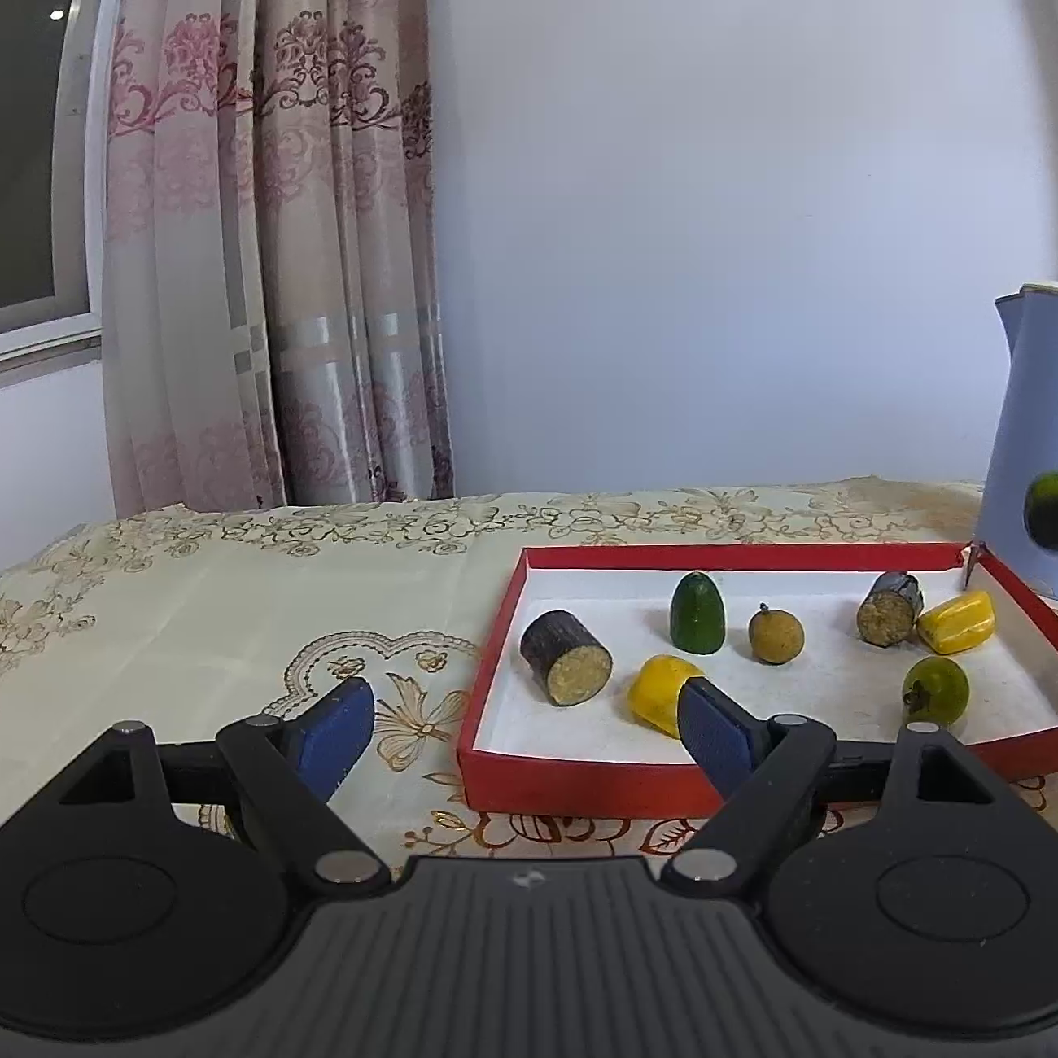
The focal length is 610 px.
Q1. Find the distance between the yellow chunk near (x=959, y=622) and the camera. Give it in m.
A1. It's roughly 0.279 m from the lens.

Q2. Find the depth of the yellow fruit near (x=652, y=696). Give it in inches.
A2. Depth: 9.9 in.

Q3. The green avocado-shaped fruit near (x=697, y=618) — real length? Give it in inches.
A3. I'd say 1.7 in.

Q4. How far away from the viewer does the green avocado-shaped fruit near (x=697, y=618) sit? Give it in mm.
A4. About 305 mm from the camera.

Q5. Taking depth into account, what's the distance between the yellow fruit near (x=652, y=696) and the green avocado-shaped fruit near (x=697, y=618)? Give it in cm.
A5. About 6.9 cm.

